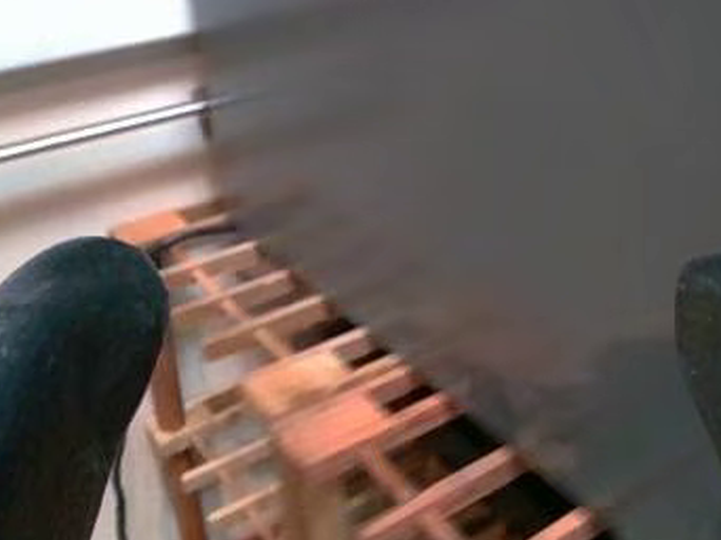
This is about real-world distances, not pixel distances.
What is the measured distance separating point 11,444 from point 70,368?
0.012 m

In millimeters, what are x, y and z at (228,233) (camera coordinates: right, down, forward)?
(-93, -27, 608)

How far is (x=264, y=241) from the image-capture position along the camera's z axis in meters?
0.580

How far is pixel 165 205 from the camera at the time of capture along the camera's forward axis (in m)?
0.635

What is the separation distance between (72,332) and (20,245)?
1.827ft

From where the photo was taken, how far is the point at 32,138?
1.849 feet

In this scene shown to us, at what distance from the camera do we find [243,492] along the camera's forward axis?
0.713 metres

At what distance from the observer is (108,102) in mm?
583

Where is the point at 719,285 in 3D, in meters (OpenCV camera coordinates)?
(0.040, 0.002, 0.094)

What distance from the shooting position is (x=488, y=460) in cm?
40.0

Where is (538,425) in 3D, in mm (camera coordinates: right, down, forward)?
(79, 68, 379)

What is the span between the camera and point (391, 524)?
38.6 centimetres

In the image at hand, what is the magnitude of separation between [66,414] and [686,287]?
2.81 inches

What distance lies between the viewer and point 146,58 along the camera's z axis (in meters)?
0.586

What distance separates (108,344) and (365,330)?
0.399 m

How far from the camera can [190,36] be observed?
59.4 centimetres
